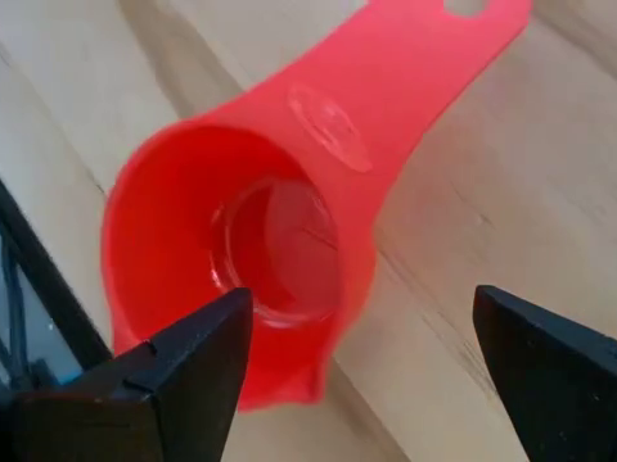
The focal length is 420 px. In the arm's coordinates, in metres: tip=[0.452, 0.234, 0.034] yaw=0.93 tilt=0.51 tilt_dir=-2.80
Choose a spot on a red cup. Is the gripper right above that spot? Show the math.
Red cup: pixel (250, 191)
Spot straight below the gripper: (405, 279)
Error right in the image ≈ -0.055 m
Error up in the image ≈ 0.030 m
Image right, in the arm's axes = (cos(yaw), sin(yaw)) = (cos(0.93), sin(0.93)) = (0.598, 0.802)
Image up, in the arm's axes = (-sin(yaw), cos(yaw)) = (-0.802, 0.598)
Move = error right × image right + error up × image up = -0.055 × (0.598, 0.802) + 0.030 × (-0.802, 0.598) = (-0.057, -0.026) m
Goal = tip + move = (0.452, 0.234) + (-0.057, -0.026) = (0.395, 0.208) m
Distance to move = √((-0.057)² + (-0.026)²) = 0.063 m
Lined up (within 0.02 m)? 0.063 ≥ 0.02, so no
